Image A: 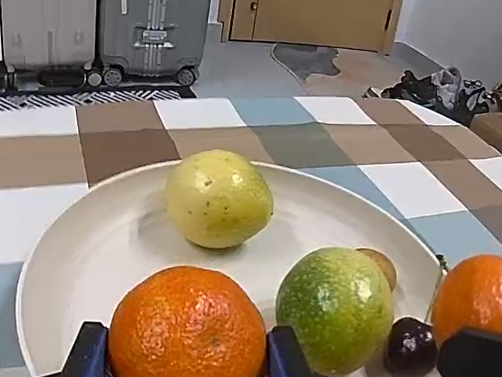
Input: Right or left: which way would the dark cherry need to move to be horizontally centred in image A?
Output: Left.
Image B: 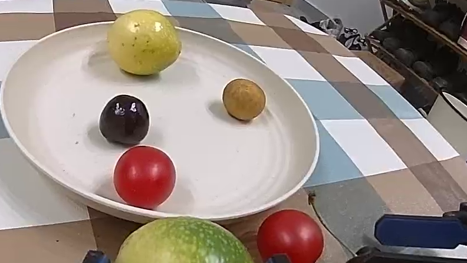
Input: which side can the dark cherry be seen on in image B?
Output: Left.
